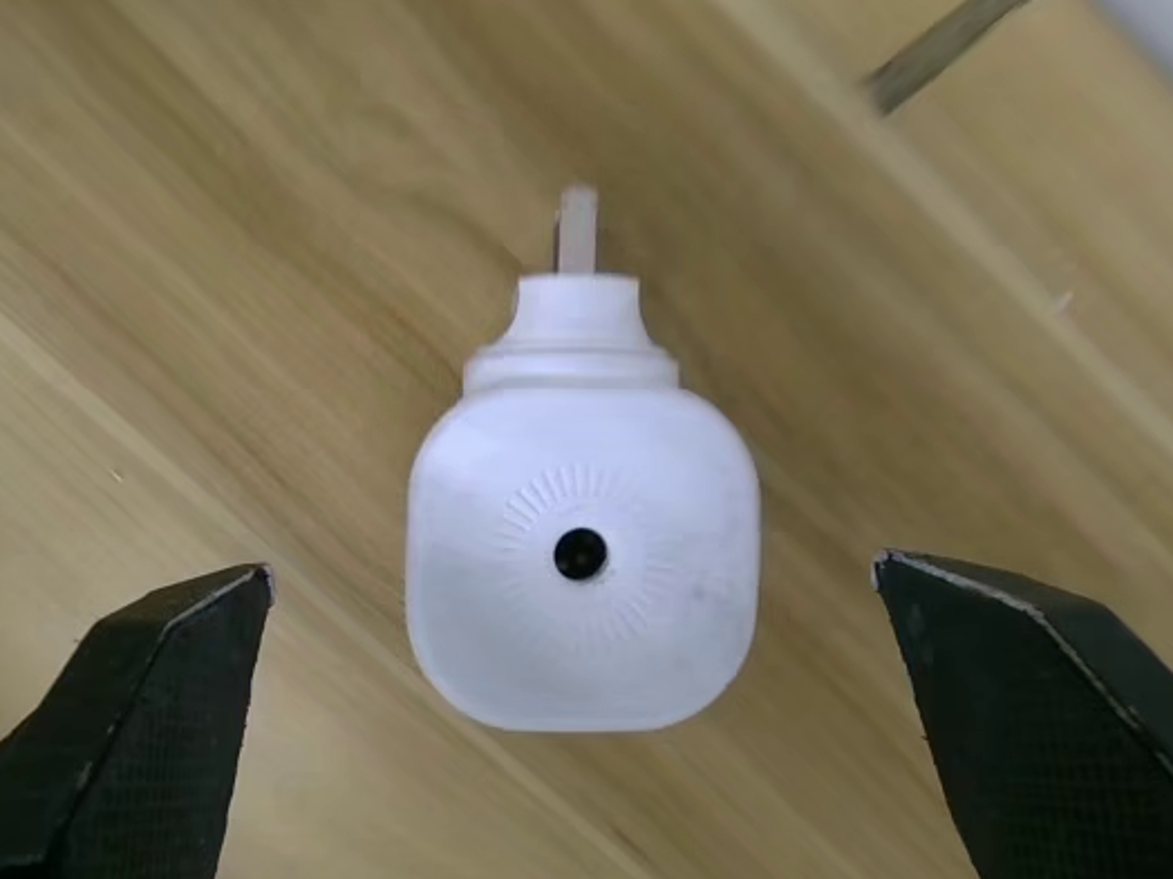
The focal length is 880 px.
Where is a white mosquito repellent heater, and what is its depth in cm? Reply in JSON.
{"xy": [585, 531], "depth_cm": 10.8}
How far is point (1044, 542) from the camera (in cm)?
15.6
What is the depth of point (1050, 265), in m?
0.15
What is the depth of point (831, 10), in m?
0.15
